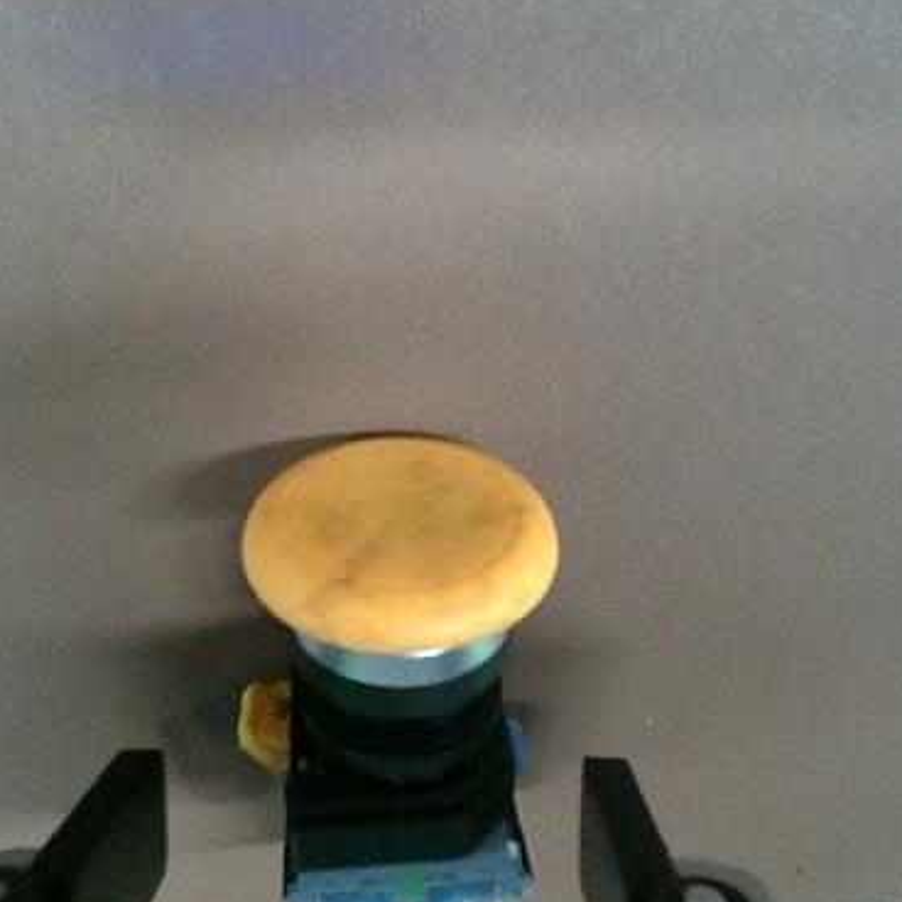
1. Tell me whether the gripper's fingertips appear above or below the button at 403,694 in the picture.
below
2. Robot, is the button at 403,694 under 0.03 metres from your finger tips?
no
